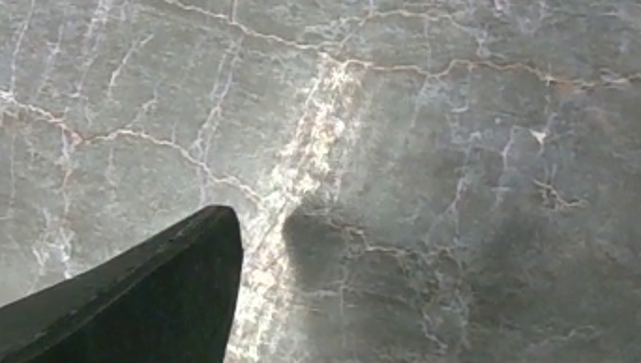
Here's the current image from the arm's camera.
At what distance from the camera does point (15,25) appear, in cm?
19.5 cm
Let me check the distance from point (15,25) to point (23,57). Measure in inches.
0.3 in
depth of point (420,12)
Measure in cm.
16.2 cm
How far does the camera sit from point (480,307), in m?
0.159 m
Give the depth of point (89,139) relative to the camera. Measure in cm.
18.8 cm
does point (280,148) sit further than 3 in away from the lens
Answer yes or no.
yes
